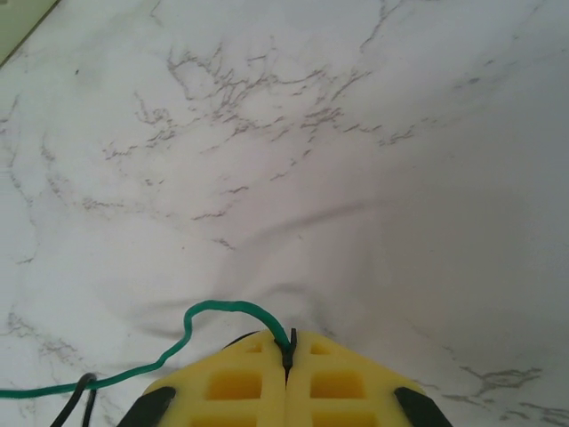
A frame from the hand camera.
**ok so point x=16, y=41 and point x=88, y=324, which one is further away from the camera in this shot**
Point x=16, y=41

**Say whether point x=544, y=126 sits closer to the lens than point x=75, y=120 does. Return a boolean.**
True

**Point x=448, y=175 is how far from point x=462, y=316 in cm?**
4.0 cm

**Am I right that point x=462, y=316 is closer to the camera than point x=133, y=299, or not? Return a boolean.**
True

